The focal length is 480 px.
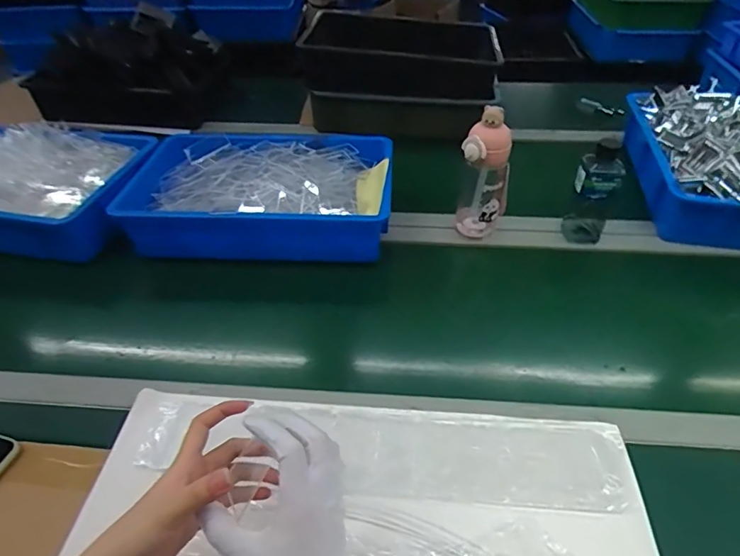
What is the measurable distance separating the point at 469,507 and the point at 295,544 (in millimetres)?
193

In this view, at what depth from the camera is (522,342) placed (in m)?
1.093

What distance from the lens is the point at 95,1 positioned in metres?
1.906

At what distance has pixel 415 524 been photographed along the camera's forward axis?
45.9 centimetres

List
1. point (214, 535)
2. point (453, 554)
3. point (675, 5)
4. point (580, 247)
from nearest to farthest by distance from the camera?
point (214, 535) → point (453, 554) → point (580, 247) → point (675, 5)

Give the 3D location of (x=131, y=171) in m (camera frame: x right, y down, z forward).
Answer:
(-0.393, -0.174, 0.792)

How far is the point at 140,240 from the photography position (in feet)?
2.574

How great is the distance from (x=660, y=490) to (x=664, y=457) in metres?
0.038

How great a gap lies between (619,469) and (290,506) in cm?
33.8

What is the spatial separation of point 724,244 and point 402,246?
482 mm

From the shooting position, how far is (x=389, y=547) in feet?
1.454

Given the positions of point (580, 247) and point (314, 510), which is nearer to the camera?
point (314, 510)

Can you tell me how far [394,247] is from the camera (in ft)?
2.524

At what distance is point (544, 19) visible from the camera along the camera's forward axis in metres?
1.914

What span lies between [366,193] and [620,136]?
0.658m

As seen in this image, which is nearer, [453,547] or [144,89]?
[453,547]

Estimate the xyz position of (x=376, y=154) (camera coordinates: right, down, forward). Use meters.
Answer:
(0.012, -0.218, 0.848)

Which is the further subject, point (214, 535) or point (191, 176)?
point (191, 176)

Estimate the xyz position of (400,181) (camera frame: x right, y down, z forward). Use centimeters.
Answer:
(7.7, -24.6, 122.3)

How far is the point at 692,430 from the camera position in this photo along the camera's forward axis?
20.75 inches

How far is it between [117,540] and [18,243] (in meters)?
0.717

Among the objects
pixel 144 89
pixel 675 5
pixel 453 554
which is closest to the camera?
pixel 453 554

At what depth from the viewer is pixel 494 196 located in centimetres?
73.6
